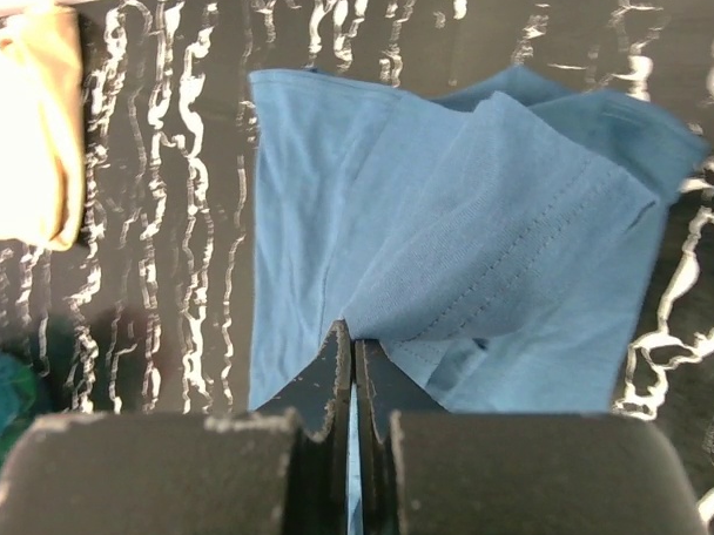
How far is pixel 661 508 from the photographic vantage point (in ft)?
0.10

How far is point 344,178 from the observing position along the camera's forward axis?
282 millimetres

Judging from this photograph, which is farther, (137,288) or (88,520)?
(137,288)

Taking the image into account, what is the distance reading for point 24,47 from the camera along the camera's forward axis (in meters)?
0.42

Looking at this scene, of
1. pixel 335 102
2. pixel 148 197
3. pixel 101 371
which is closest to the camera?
pixel 335 102

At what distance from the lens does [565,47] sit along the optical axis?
23.2cm

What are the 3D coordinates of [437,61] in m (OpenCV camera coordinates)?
(0.046, -0.119, 0.265)

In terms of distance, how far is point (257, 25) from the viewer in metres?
0.33

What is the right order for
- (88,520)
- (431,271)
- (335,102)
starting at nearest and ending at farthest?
(88,520), (431,271), (335,102)

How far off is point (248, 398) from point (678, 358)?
0.29 metres

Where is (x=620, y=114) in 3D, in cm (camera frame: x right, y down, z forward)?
(11.2, -6.5, 19.4)

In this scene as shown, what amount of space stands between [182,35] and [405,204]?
0.833 feet

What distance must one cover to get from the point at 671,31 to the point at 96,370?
53.2 centimetres

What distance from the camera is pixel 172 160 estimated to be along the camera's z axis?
1.268 ft

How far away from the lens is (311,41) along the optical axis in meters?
0.31

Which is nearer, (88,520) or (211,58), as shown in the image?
(88,520)

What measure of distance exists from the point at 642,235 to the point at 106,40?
0.46 metres

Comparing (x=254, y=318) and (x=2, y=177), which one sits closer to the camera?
(x=254, y=318)

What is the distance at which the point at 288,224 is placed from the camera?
0.31 meters

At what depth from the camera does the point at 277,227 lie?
314 mm

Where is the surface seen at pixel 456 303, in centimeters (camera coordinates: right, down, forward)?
(3.0, 1.1, 14.1)

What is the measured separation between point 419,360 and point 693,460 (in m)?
0.17

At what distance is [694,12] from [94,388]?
558 mm
